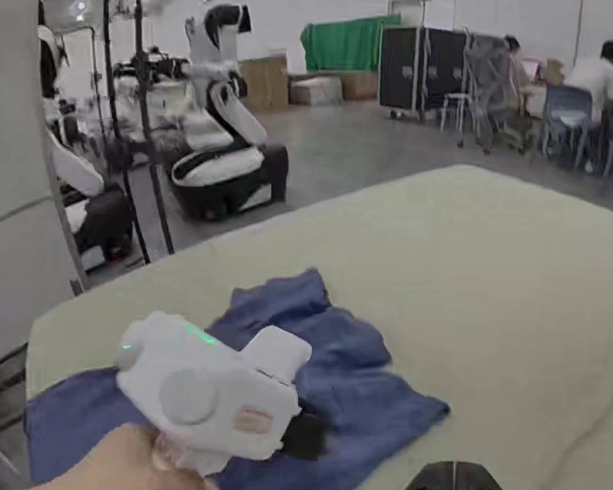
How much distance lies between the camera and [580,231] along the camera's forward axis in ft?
2.844

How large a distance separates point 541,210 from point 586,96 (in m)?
2.299

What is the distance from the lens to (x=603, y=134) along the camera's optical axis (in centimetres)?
264.9

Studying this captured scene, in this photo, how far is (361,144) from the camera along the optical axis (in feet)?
13.548

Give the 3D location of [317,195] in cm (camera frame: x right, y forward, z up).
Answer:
(6.9, 277.6, 33.3)

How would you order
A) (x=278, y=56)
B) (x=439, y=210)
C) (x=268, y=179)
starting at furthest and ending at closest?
(x=278, y=56)
(x=268, y=179)
(x=439, y=210)

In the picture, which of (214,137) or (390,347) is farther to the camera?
(214,137)

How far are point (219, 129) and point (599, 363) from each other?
120.46 inches

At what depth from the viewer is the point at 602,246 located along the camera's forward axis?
2.564 feet

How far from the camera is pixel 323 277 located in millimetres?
793

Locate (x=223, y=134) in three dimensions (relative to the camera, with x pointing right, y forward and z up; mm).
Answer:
(-649, 2994, 810)

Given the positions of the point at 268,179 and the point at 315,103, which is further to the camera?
the point at 315,103

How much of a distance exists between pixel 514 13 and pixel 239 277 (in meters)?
6.658

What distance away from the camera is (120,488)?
8.62 inches

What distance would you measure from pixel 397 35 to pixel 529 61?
74.34 inches

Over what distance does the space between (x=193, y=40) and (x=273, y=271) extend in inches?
75.59

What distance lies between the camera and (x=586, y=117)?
2531 millimetres

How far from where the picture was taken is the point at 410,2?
6.961 metres

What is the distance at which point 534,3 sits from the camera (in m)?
4.888

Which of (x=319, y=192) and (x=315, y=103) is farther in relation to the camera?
(x=315, y=103)

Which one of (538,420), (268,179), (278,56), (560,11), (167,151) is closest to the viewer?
(538,420)

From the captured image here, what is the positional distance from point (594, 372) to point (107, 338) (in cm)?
82.8

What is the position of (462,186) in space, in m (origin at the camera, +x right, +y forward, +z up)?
(0.487, 1.221, 0.197)
